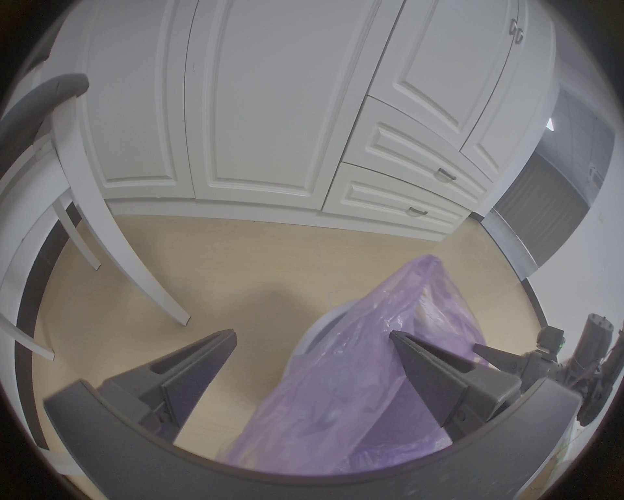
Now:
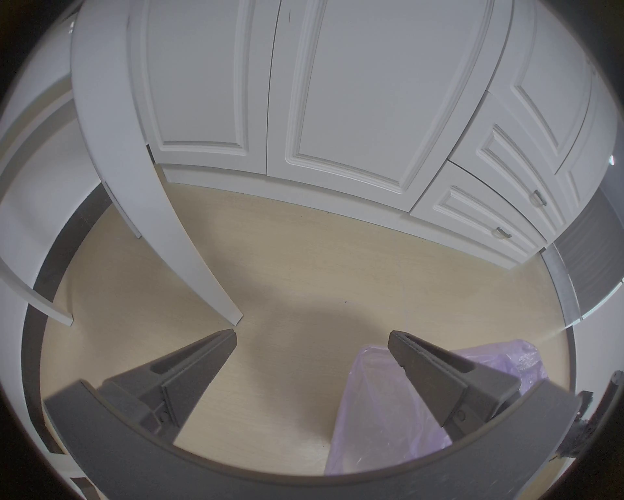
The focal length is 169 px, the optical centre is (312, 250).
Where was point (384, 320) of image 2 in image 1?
[310, 302]
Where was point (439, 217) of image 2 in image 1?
[349, 209]
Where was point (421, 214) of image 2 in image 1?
[333, 209]
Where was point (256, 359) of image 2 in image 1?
hidden
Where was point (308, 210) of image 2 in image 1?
[237, 222]
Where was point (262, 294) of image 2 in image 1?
[203, 297]
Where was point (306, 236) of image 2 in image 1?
[236, 244]
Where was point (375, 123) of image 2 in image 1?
[272, 144]
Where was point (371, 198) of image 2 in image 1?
[285, 203]
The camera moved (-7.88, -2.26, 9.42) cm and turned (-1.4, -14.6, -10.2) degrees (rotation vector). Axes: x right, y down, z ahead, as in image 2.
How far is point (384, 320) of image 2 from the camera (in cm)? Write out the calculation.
In image 1: (310, 302)
Lens distortion: too large to triangulate
Depth by eye: about 33.5 cm
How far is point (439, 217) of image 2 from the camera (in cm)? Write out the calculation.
In image 1: (349, 209)
Lens distortion: too large to triangulate
Depth by eye: about 41.8 cm
